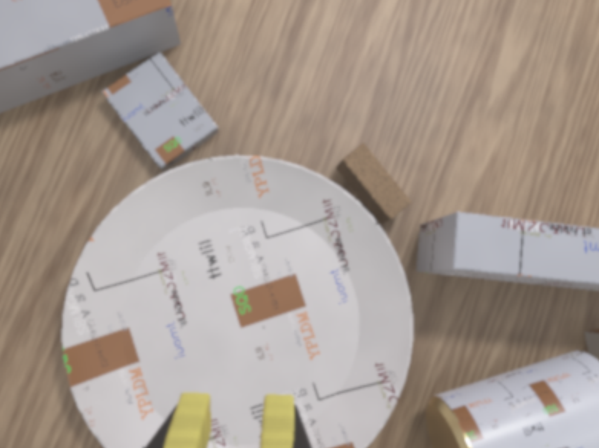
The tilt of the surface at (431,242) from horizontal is 90 deg.
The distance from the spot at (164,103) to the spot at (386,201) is 159 millimeters.
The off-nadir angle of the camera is 9 deg.
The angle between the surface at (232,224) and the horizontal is 0 deg.
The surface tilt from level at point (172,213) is 32 deg.
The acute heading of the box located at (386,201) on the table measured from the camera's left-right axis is 51 deg.
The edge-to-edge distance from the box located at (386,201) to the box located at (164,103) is 84 millimeters.
